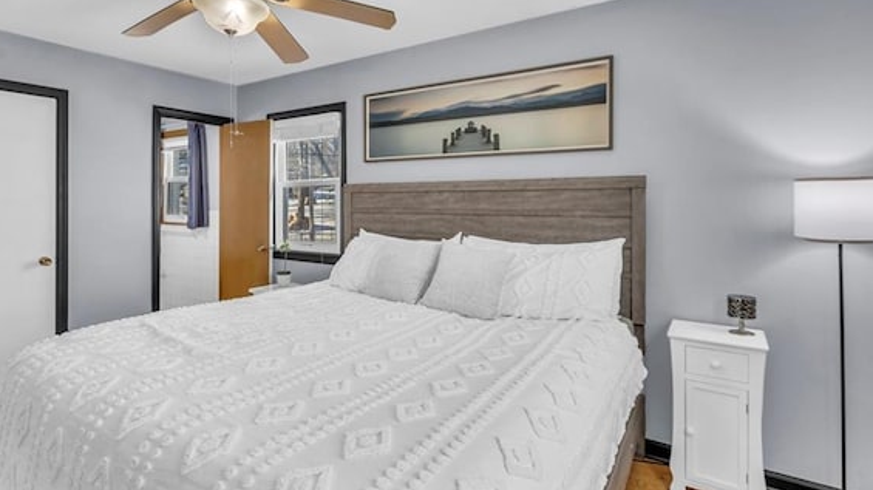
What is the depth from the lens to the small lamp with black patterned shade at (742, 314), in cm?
225.6
